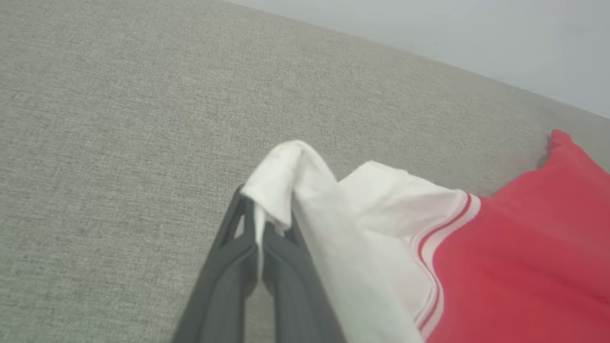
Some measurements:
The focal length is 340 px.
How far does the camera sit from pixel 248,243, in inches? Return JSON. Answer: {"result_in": 3.0}
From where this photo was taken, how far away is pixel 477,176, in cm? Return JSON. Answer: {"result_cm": 28.1}
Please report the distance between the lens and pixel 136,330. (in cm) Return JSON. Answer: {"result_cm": 13.7}
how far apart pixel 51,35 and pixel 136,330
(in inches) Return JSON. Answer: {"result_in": 8.9}
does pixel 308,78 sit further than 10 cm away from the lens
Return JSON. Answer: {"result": true}
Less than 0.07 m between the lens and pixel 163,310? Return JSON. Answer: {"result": false}
